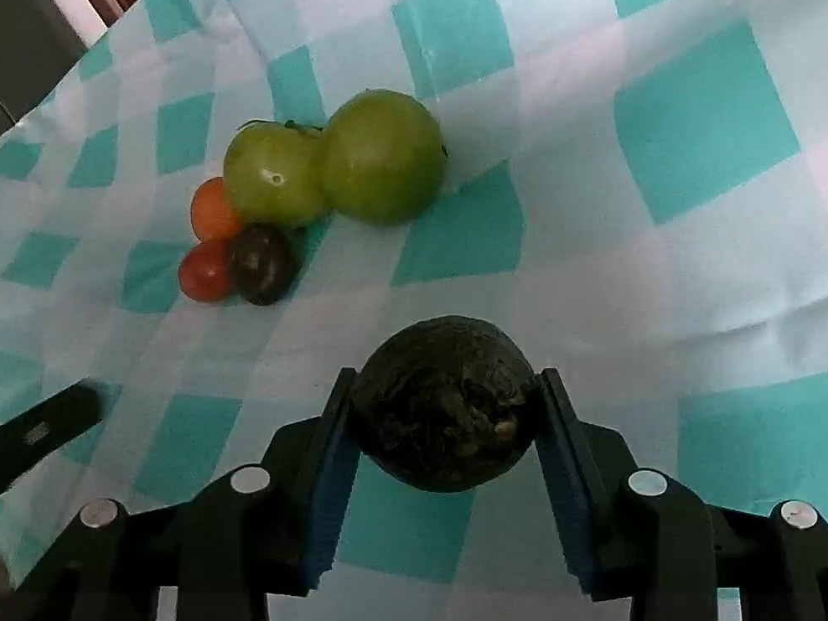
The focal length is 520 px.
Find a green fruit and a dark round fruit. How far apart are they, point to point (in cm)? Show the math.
Green fruit: at (382, 171), depth: about 21.0 cm
Dark round fruit: at (442, 398), depth: about 9.8 cm
Difference across the image: about 6.8 cm
Depth difference = 21.0 - 9.8 = 11.2 cm
Total distance = sqrt(difference across the image^2 + depth difference^2) = sqrt(6.8^2 + 11.2^2) = 13.1 cm
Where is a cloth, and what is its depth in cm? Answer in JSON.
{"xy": [759, 43], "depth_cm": 11.9}
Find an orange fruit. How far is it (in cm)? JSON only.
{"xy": [214, 220], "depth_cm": 27.1}
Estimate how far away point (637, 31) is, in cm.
19.1
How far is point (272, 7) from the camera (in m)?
0.28
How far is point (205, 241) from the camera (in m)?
0.27
